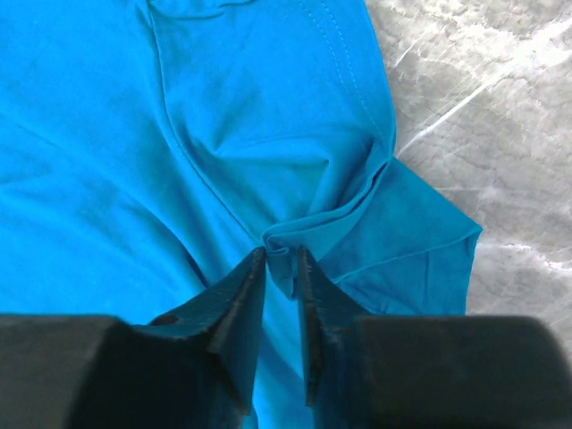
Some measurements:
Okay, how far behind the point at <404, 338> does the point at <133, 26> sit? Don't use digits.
Eleven centimetres
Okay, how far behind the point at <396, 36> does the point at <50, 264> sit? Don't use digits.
Five centimetres
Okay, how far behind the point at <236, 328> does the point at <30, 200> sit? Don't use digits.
Ten centimetres
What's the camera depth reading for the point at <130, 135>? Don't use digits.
Sixteen centimetres
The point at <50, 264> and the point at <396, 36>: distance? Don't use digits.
Twenty-one centimetres
